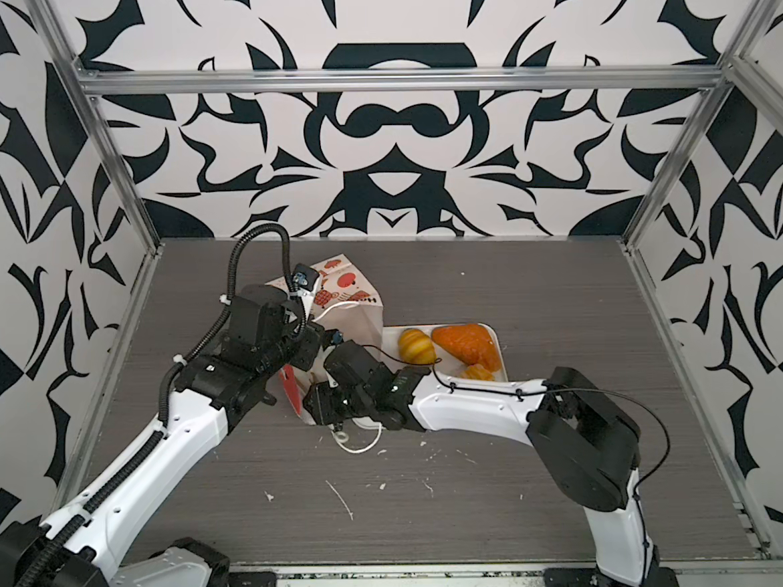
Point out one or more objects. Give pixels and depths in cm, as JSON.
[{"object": "aluminium cage frame", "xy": [733, 77], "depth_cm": 90.2}]
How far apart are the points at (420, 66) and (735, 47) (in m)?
0.56
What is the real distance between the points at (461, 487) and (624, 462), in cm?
39.3
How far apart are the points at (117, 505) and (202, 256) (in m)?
0.87
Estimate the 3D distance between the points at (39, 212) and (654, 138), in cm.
119.3
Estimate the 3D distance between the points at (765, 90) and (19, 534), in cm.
115.2
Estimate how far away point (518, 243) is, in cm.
123.3
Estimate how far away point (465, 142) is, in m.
1.08
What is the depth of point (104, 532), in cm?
41.8
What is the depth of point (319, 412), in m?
0.79
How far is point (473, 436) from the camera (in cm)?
91.7
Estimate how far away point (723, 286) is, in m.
0.95
